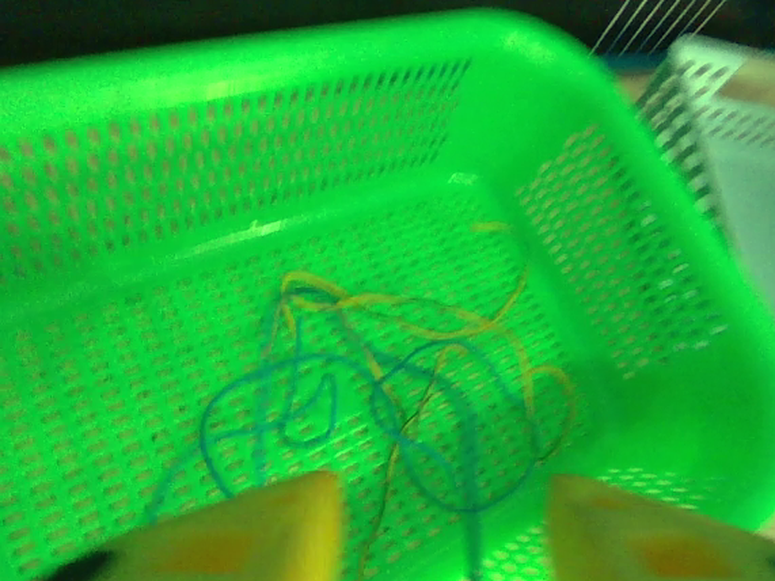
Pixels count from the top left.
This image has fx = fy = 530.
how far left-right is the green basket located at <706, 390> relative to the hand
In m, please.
right: 0.133 meters
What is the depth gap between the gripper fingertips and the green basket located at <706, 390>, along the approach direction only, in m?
about 0.152 meters
